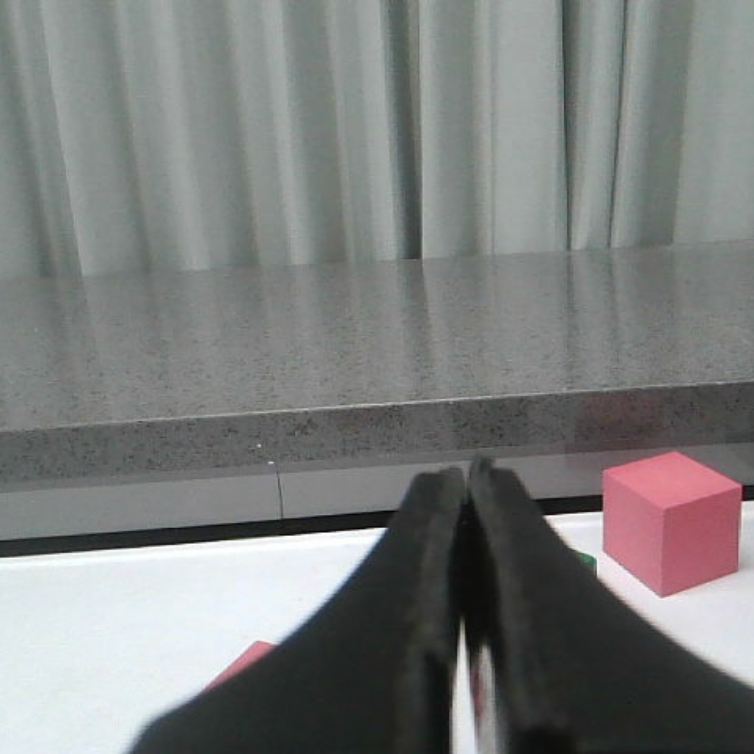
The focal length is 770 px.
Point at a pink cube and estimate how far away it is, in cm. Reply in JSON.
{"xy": [669, 509], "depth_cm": 45.4}
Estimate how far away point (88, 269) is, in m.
1.125
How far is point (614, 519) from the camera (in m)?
0.500
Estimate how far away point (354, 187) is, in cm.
114.5
